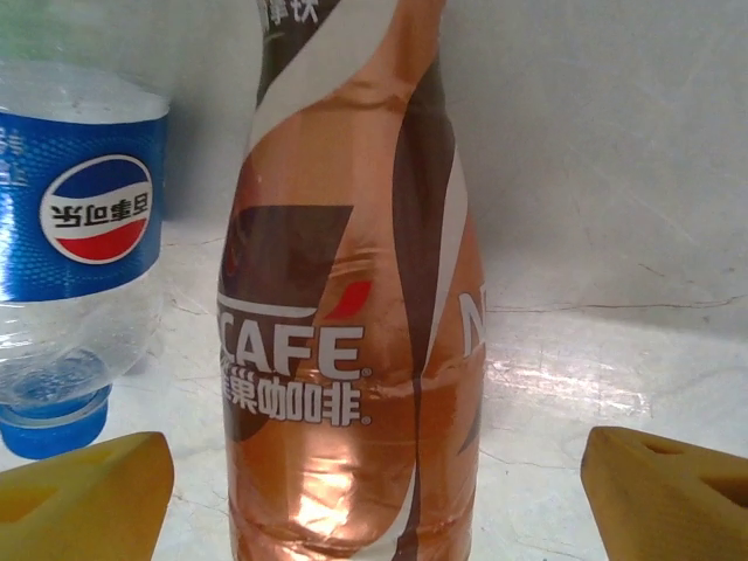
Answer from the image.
If a tool must reach the blue-capped bottle @ (87,64) from the side facing the labelled bottle @ (352,297), is that left or right, from the camera's view?
[a] left [b] right
Answer:
b
If a loop walks image rows from top to bottom, which of the blue-capped bottle @ (87,64) or the labelled bottle @ (352,297) does it hit first?
[a] the blue-capped bottle [b] the labelled bottle
Answer:
a
Which side edge of the image does the labelled bottle @ (352,297) manage to be nearer to than the blue-capped bottle @ (87,64), right or left?
[a] left [b] right
Answer:
b
Rotate this image 180 degrees: would the blue-capped bottle @ (87,64) then appear lower than the labelled bottle @ (352,297)?
[a] yes [b] no
Answer:
a
